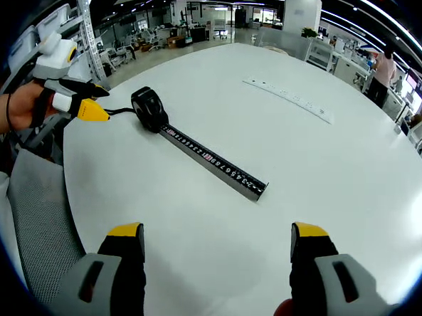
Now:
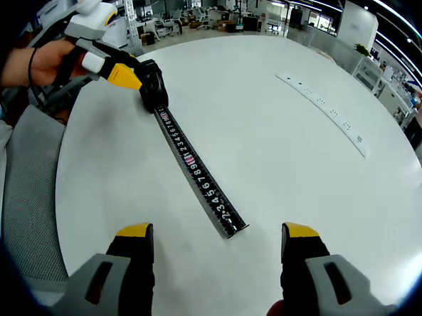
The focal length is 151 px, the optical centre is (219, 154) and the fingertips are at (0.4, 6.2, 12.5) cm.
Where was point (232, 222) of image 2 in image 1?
[256, 187]
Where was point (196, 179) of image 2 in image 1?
[219, 168]
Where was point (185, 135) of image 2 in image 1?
[196, 141]
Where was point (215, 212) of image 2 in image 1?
[242, 184]
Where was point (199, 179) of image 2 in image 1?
[221, 167]
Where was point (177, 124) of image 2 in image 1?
[184, 134]
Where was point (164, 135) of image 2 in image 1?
[177, 147]
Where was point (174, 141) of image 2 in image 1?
[190, 147]
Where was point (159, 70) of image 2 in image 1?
[156, 95]
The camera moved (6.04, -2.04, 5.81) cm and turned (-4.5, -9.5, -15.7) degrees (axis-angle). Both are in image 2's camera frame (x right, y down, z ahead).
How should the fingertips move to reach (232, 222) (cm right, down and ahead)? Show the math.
Match in image 1: (256, 187)
Lens distortion: small
Corrected for the turn = (256, 187) rotated by (4.5, 9.5, 15.7) degrees = (273, 189)
Parallax in x = 273 - 232 = 41 px
Pixels from centre = 273 - 219 = 54 px
Depth = (focal length · move right - pixels from centre · move ahead) / parallax = (151 · 6.04 - 54 · 5.81) / 41 = (912.04 - 313.74) / 41 = 598.3 / 41 = 14.6 cm
Right of the camera ≈ 1.4 cm
Down from the camera ≈ 7.1 cm
From the fingertips = (right, down, depth) - fingertips = (1.4, 7.1, 14.6) - (0.4, 6.2, 12.5) = (1.0, 0.9, 2.1) cm
Between the fingers? no
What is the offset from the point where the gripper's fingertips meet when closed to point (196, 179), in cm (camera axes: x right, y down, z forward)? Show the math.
Match in image 1: (219, 168)
Lens distortion: small
Corrected for the turn = (219, 168) rotated by (4.5, 9.5, 15.7) degrees = (242, 159)
Parallax in x = 242 - 196 = 46 px
Pixels from centre = 242 - 219 = 23 px
Depth = (focal length · move right - pixels from centre · move ahead) / parallax = (151 · 6.04 - 23 · 5.81) / 46 = (912.04 - 133.63) / 46 = 778.41 / 46 = 16.9 cm
Right of the camera = (x - centre x) · depth / focal length = (196 - 219) · 16.9 / 151 = -2.6 cm
Down from the camera = (y - centre y) · depth / focal length = (179 - 154) · 16.9 / 151 = 2.8 cm
From the fingertips = (right, down, depth) - fingertips = (-2.6, 2.8, 16.9) - (0.4, 6.2, 12.5) = (-3.0, -3.4, 4.4) cm
Between the fingers? no
